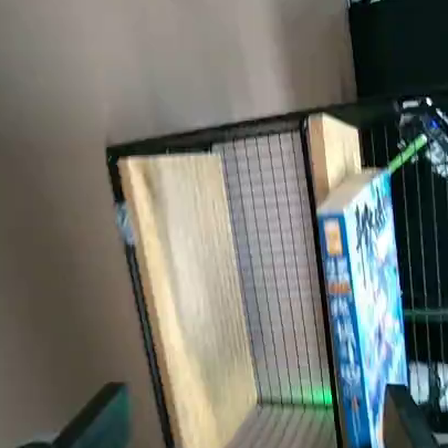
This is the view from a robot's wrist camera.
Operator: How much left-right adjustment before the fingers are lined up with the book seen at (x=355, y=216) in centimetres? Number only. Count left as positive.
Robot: -4.9
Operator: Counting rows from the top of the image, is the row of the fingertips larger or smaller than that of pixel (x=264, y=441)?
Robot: smaller
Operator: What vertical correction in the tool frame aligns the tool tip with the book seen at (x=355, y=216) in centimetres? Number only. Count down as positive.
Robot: -5.8
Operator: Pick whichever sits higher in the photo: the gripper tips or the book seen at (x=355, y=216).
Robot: the book seen at (x=355, y=216)
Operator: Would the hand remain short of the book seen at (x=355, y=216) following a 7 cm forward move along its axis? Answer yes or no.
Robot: yes
